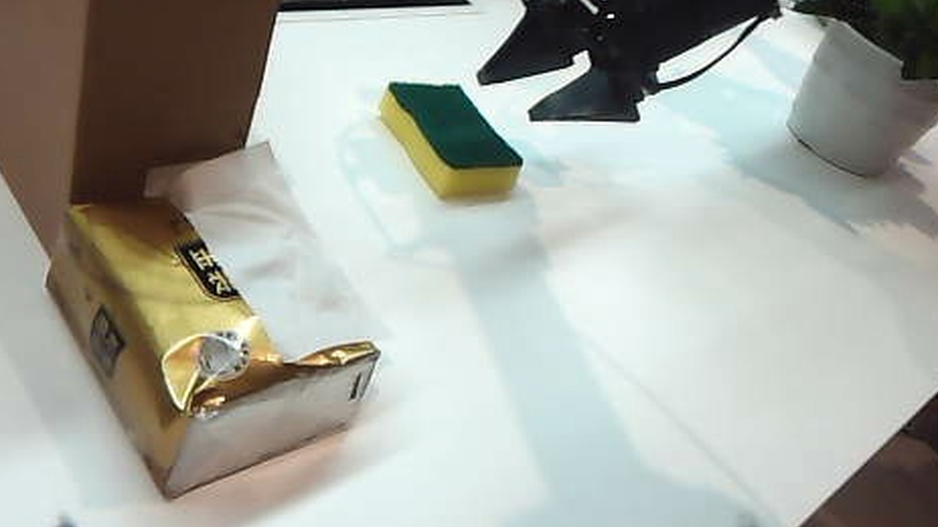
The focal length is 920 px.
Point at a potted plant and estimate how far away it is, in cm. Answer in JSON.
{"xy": [902, 51], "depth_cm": 86.4}
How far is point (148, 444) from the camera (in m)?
0.399
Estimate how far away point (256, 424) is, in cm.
41.1
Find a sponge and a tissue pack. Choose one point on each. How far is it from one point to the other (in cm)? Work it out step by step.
Sponge: at (450, 136), depth ≈ 67.5 cm
Tissue pack: at (205, 341), depth ≈ 40.0 cm
Offset across the image ≈ 14.1 cm
Depth offset = 67.5 - 40.0 = 27.5 cm
Distance = sqrt(offset across the image^2 + depth offset^2) = sqrt(14.1^2 + 27.5^2) = 30.9 cm
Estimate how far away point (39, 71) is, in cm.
44.2
